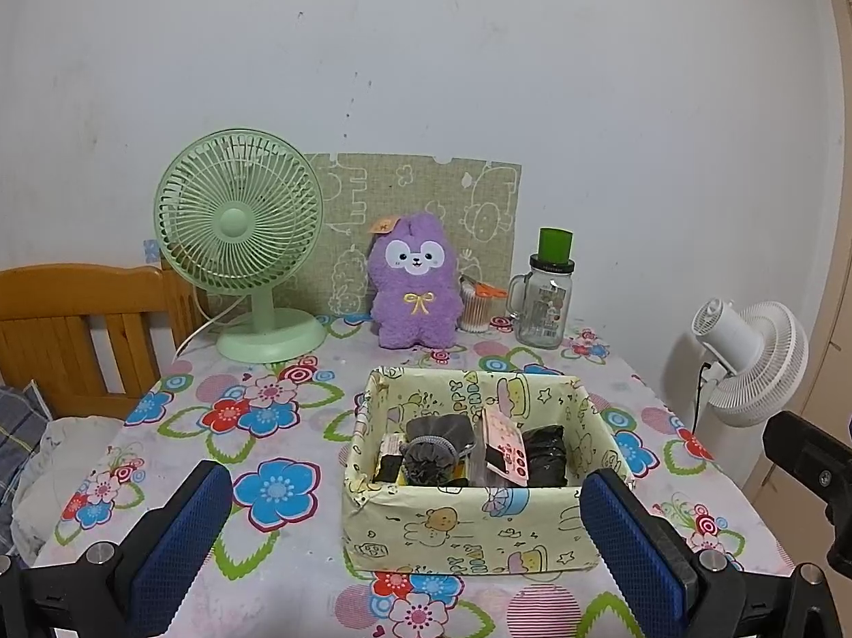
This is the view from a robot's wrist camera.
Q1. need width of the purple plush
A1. 13.4 centimeters.

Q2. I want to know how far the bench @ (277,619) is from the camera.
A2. 24.6 centimeters.

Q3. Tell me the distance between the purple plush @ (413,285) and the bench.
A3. 48.9 centimeters.

